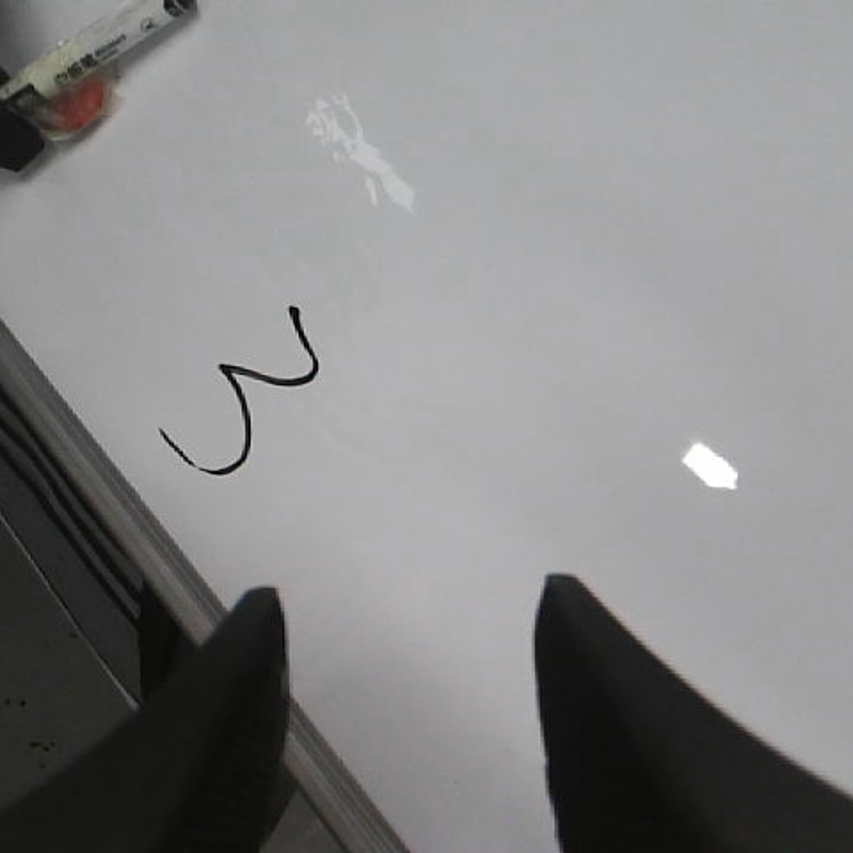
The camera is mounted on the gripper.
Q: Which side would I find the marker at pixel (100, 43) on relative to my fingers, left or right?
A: Left
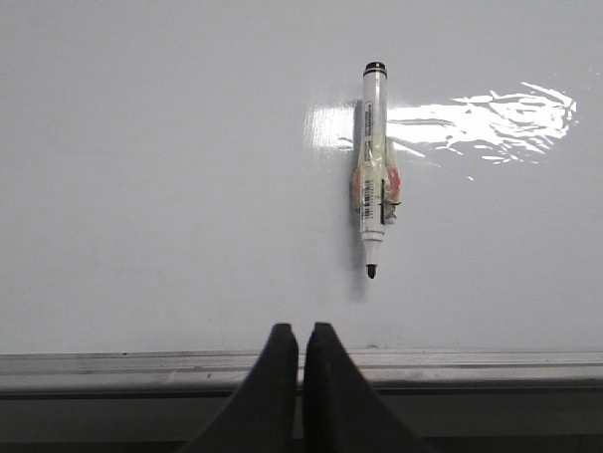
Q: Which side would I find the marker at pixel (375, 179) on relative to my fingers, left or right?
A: Right
